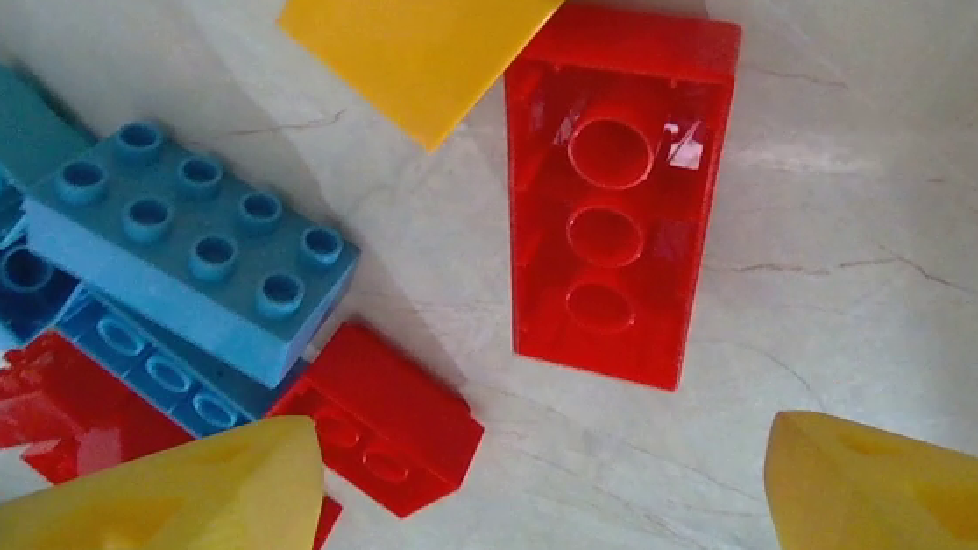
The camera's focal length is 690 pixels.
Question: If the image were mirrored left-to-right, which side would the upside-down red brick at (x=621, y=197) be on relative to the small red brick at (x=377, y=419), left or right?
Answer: left

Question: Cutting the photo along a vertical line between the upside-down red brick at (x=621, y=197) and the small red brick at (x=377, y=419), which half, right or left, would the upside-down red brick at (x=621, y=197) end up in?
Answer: right

